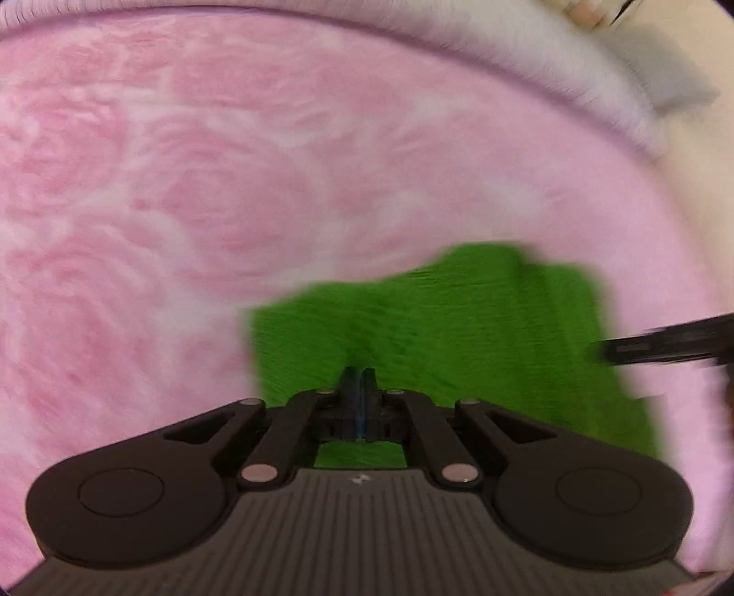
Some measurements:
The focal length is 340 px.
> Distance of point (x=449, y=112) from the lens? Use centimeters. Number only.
31.8
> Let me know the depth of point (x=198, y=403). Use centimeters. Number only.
13.2
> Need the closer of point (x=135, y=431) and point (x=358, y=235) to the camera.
point (x=135, y=431)
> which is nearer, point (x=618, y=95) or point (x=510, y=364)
point (x=510, y=364)
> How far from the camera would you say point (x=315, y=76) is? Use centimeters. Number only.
26.0
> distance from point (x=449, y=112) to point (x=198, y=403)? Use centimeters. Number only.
34.4
